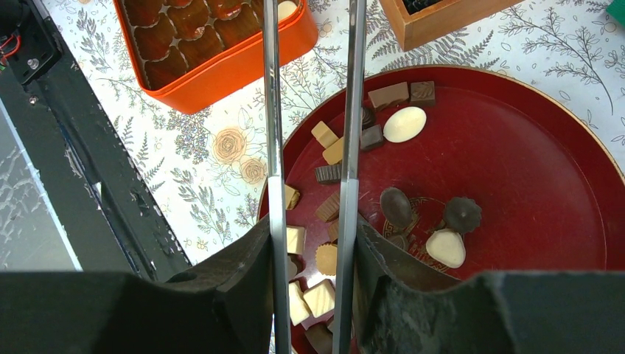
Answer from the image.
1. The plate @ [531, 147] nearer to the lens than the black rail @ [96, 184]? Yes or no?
Yes.
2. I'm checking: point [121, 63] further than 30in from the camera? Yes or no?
No.
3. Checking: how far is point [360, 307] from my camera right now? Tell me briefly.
Looking through the camera, point [360, 307] is about 9.9cm away.
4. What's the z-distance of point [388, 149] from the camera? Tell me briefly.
The depth of point [388, 149] is 30.0cm.
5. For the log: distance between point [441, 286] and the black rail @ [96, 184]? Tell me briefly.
distance from point [441, 286] to the black rail @ [96, 184] is roughly 43.0cm
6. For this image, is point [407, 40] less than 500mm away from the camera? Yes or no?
Yes.
